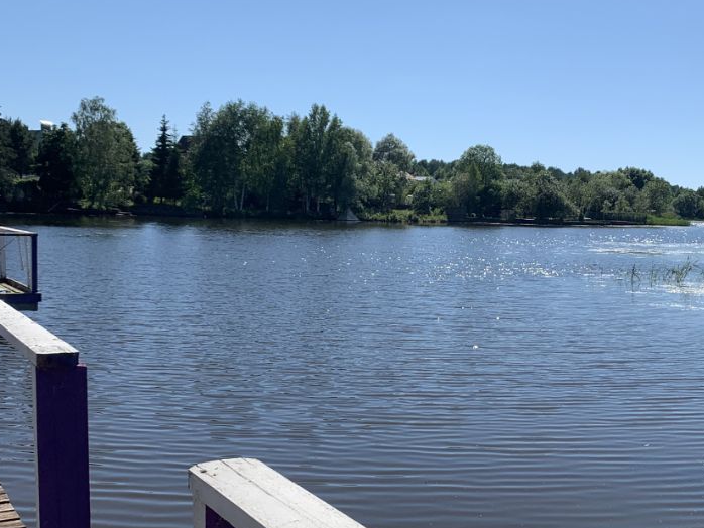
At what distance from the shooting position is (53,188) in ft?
272

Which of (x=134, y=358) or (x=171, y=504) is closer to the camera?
(x=171, y=504)

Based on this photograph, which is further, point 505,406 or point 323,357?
point 323,357

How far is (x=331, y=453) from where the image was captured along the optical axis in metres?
8.86

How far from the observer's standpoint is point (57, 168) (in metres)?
82.2

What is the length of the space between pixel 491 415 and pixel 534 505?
326 cm

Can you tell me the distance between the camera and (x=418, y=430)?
9683 millimetres

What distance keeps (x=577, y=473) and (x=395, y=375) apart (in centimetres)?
533

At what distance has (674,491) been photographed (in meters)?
7.46

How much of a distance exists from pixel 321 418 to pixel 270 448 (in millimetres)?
1329

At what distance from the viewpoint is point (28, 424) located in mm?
10216

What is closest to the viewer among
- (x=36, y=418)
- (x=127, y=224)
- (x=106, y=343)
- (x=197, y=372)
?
(x=36, y=418)

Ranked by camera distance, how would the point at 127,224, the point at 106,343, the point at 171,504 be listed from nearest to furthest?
the point at 171,504, the point at 106,343, the point at 127,224

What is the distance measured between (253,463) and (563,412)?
9142mm

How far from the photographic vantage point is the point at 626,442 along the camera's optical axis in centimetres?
911

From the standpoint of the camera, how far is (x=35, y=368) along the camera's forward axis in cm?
332

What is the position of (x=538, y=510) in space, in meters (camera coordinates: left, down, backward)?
(-1.49, 1.99, -7.06)

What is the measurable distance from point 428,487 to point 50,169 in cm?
7961

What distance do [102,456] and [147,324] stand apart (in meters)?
10.1

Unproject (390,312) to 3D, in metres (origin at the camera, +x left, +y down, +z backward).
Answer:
(-0.93, 1.17, -21.51)

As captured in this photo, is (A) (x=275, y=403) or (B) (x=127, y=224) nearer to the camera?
(A) (x=275, y=403)

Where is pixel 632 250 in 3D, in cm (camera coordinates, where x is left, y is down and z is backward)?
(-1767, -90, -5583)

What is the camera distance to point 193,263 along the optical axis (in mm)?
36291
